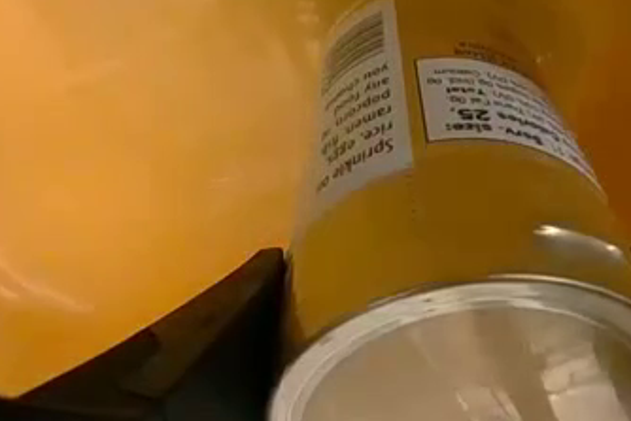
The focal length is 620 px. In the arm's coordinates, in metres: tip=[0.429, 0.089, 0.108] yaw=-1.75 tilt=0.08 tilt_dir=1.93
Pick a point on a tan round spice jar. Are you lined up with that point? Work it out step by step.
Tan round spice jar: at (456, 206)
Going straight down, the gripper lands at: (461, 273)
Offset right in the image ≈ -0.002 m
Offset up in the image ≈ 0.022 m
Image right, in the arm's axes = (cos(yaw), sin(yaw)) = (cos(-1.75), sin(-1.75)) = (-0.178, -0.984)
Image up, in the arm's axes = (-sin(yaw), cos(yaw)) = (0.984, -0.178)
Move = offset right * image right + offset up * image up = -0.002 * (-0.178, -0.984) + 0.022 * (0.984, -0.178) = (0.022, -0.002) m
Target = tip + move = (0.429, 0.089) + (0.022, -0.002) = (0.451, 0.087) m
Distance to move = sqrt(0.022^2 + (-0.002)^2) = 0.022 m
Lined up (within 0.02 m)? 0.022 >= 0.02, so no
